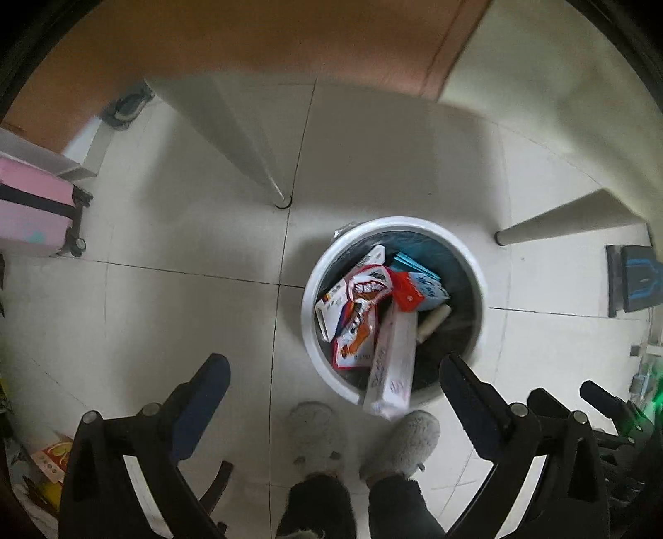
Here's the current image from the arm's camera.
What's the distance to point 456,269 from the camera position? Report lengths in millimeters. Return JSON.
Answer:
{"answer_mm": 320}
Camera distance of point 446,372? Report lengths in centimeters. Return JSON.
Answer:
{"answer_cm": 10.4}
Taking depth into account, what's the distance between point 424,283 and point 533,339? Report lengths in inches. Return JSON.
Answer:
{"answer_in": 20.9}
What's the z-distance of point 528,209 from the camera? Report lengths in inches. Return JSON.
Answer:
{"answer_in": 21.7}
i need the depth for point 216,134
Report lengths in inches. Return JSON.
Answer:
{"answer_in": 8.4}
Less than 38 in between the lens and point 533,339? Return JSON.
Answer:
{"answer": true}
